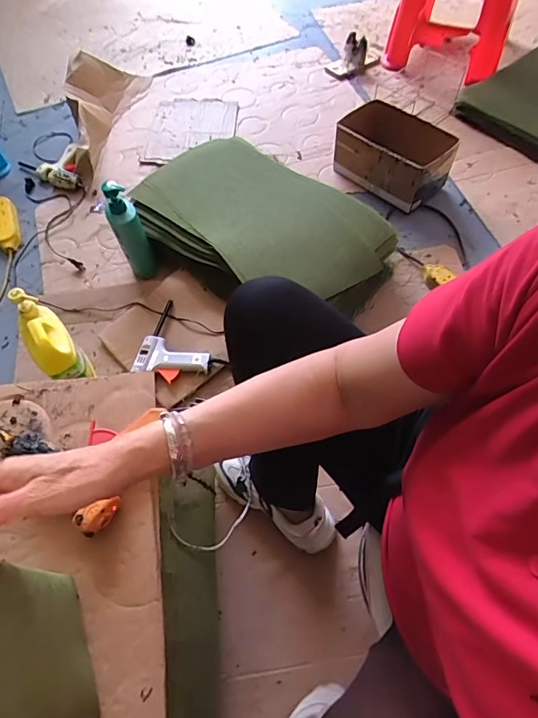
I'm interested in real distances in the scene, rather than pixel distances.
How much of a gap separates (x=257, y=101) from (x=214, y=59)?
30.8cm

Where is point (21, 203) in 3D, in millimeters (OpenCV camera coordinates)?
(-695, -435, 1248)

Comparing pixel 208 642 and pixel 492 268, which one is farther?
pixel 208 642

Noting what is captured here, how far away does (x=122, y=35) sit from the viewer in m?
1.618

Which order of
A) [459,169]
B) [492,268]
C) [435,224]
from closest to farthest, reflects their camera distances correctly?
[492,268] → [435,224] → [459,169]

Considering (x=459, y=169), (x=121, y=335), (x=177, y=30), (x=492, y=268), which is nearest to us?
(x=492, y=268)

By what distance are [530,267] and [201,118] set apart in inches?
55.20

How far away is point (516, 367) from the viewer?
10.32 inches

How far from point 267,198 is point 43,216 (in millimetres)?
657

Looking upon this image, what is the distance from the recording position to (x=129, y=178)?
1318 mm

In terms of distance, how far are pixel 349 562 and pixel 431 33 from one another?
64.38 inches

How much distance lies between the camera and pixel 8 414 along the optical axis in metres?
0.588

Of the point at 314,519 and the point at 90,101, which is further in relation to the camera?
the point at 90,101

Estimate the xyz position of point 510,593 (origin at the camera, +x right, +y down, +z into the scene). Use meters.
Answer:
(0.146, 0.142, 0.270)

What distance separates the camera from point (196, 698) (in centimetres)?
67.5

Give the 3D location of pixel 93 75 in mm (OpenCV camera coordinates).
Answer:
(-542, -876, 1374)

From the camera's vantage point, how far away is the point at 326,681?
711 millimetres

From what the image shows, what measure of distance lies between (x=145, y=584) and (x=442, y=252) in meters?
1.007

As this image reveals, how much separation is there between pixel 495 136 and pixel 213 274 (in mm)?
991

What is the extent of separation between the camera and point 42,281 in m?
1.136

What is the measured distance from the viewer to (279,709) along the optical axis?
2.287 ft

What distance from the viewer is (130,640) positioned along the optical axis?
1.524ft

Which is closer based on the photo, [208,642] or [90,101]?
[208,642]
